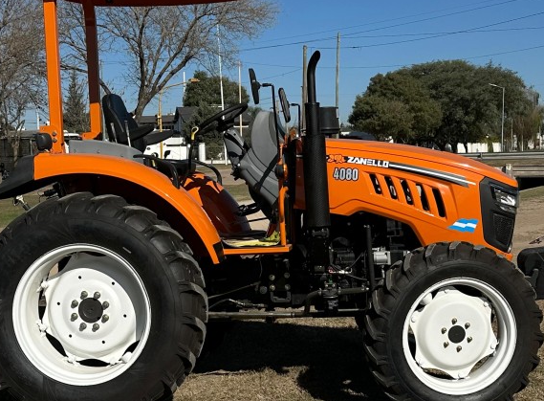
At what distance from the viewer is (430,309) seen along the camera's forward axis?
364 cm

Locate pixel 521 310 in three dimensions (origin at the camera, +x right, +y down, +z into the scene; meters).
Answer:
(1.35, 0.59, 3.58)

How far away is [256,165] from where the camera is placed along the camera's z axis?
4.37 meters

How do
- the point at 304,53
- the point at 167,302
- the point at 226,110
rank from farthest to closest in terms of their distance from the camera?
the point at 304,53 → the point at 226,110 → the point at 167,302

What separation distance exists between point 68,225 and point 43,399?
0.93 metres

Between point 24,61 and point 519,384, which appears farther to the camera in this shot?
point 24,61

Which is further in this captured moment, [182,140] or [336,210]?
[182,140]

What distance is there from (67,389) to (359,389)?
1717 millimetres

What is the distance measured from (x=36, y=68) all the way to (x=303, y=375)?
23713 mm

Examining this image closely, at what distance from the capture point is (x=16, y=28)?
24.9 m

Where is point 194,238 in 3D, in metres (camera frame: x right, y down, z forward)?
(-0.46, 0.23, 3.98)

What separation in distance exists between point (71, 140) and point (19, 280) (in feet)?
3.20

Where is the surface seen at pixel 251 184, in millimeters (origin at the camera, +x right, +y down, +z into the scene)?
(-133, -108, 4407)

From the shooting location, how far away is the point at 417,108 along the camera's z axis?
2321 inches

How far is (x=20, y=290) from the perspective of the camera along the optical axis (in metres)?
3.63

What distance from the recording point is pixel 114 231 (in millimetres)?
3549

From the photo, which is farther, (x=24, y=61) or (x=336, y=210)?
(x=24, y=61)

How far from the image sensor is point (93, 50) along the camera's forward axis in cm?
449

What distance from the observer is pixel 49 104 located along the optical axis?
12.7 ft

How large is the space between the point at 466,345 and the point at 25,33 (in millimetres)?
24304

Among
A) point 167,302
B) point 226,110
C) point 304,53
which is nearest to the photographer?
point 167,302

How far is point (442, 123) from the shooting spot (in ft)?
214

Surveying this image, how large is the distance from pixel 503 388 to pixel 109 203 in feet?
7.71
